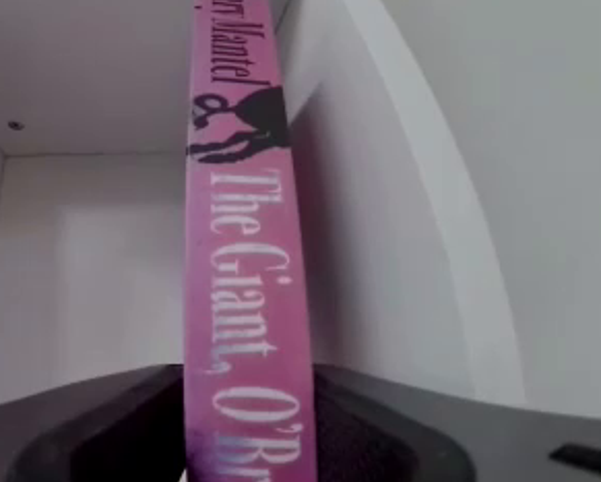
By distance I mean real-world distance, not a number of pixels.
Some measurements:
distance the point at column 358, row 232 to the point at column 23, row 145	32.9 cm.
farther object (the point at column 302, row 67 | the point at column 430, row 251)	The point at column 302, row 67.
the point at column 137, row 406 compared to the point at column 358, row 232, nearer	The point at column 137, row 406.
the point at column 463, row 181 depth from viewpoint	12.3 cm.
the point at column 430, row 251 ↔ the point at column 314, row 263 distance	7.6 cm.
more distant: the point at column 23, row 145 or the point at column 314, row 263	The point at column 23, row 145.
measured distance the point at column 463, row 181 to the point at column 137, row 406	13.5 cm.
